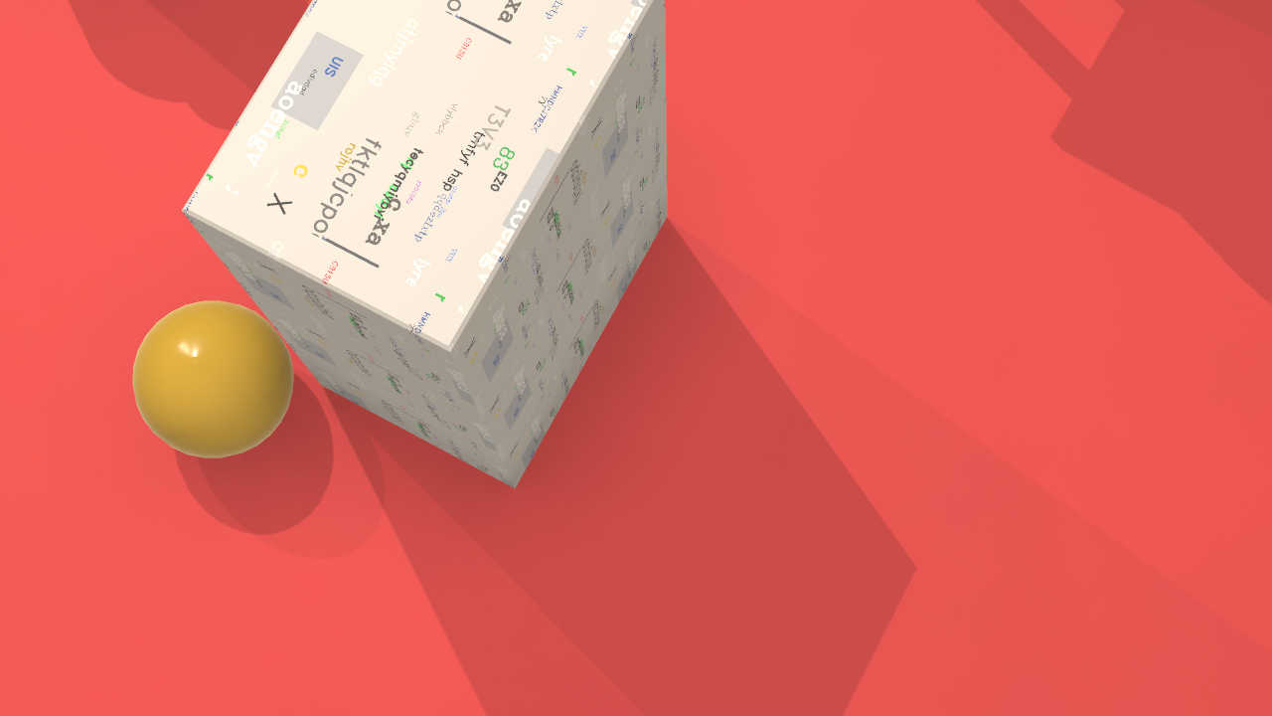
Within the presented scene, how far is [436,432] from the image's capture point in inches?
19.60

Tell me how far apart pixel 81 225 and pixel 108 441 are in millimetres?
65

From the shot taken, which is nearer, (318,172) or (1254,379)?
(318,172)

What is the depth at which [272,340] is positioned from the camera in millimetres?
506

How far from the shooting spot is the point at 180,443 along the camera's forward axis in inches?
19.71

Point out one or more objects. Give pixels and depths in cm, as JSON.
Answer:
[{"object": "box", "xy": [448, 204], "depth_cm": 38.0}]

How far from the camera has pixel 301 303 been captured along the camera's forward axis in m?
0.413

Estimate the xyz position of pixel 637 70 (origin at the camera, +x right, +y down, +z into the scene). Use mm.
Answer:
(0, -62, 409)

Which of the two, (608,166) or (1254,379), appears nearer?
(608,166)

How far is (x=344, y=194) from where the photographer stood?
381 mm

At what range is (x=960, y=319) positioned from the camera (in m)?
0.535

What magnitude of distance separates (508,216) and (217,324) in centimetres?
14.7

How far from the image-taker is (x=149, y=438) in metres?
0.531

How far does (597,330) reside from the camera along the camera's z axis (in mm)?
526

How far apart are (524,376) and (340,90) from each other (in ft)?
0.323

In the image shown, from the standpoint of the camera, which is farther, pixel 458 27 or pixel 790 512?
pixel 790 512

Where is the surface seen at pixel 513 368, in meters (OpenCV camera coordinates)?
(-0.029, 0.002, 0.440)

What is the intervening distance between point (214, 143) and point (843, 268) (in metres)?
0.187
